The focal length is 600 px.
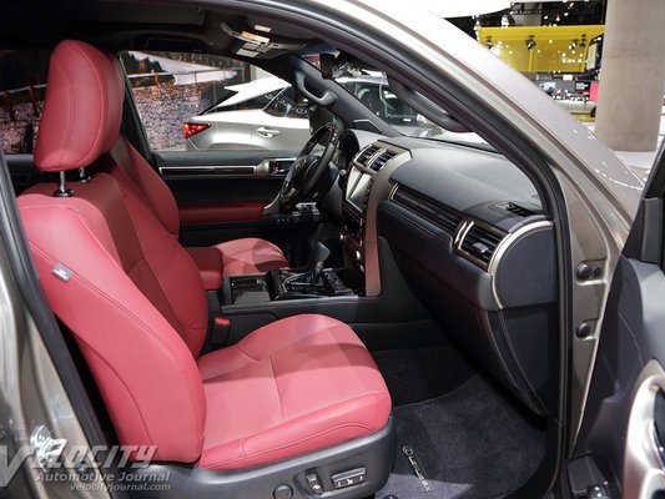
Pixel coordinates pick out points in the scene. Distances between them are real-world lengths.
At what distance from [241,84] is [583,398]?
4884 mm

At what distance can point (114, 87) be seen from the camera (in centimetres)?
136

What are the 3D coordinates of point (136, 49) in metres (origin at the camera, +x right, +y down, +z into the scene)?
(-0.83, -0.85, 2.57)

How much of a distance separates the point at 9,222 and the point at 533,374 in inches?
48.6

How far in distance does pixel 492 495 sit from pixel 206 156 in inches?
109

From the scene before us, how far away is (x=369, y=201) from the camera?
2.34m

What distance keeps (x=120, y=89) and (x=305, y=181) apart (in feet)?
4.28

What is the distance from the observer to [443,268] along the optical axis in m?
1.69

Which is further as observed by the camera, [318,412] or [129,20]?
[129,20]

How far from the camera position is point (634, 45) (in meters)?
8.22

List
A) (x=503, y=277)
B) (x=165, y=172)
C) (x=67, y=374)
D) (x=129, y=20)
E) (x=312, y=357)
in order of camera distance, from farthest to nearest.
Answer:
(x=165, y=172)
(x=129, y=20)
(x=312, y=357)
(x=503, y=277)
(x=67, y=374)

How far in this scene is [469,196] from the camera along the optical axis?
1709 mm

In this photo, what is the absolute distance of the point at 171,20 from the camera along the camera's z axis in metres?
2.08

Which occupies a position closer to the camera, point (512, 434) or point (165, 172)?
point (512, 434)

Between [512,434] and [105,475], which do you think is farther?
[512,434]

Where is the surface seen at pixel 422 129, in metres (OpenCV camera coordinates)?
(0.43, -0.58, 2.88)

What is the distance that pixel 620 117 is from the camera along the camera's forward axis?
8.69m

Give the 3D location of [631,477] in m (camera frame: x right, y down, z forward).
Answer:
(0.45, 0.34, 0.90)

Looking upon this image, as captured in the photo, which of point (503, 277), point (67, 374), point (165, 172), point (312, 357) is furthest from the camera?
point (165, 172)

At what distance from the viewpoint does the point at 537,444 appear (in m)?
2.05

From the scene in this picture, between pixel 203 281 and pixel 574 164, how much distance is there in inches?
60.7

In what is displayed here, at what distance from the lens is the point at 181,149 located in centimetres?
441

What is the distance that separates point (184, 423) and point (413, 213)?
99 centimetres
